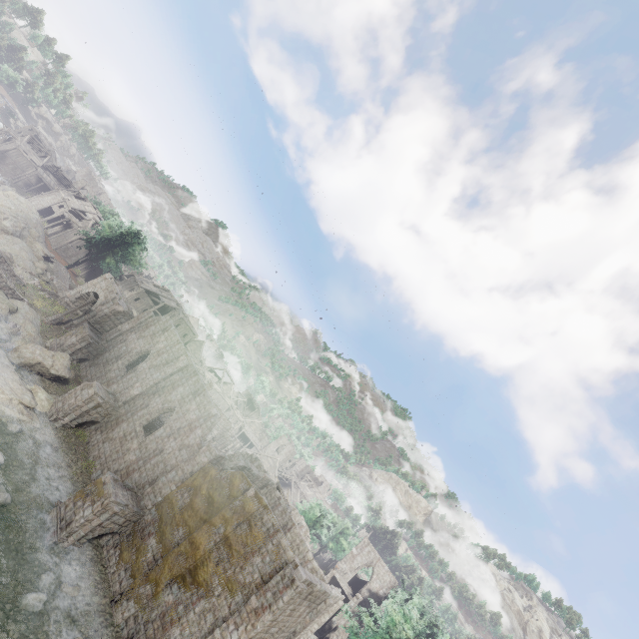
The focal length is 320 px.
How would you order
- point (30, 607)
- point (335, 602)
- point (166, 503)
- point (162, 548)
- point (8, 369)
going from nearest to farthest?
point (30, 607), point (162, 548), point (166, 503), point (8, 369), point (335, 602)

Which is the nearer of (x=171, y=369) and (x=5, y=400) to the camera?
(x=5, y=400)

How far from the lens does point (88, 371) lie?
3156 cm

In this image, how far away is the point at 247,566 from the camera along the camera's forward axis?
59.8 ft

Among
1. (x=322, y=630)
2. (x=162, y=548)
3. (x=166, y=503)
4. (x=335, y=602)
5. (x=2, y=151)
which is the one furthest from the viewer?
(x=2, y=151)

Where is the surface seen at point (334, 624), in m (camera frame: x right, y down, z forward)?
(1.74, 34.28, 35.91)

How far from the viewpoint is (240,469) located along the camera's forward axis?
25.9 meters

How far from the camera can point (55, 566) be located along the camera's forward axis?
17297mm

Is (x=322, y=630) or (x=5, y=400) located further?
(x=322, y=630)

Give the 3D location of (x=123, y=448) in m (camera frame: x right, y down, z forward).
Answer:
(-15.28, 10.07, 24.89)

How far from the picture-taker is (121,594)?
59.7ft

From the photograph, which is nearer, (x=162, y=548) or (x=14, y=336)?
(x=162, y=548)

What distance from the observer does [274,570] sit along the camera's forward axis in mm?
17906

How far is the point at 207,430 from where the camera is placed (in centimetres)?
2484

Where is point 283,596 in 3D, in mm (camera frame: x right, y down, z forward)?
(-1921, 14607, 16844)

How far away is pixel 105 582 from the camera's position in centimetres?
1869

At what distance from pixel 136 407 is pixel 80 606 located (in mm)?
13396

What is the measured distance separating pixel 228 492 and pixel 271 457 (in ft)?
126

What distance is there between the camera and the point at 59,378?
27875mm

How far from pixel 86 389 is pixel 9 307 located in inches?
509

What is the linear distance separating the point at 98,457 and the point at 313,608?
19.6 m

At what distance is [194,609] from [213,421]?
11.1m

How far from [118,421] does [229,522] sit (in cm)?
1390
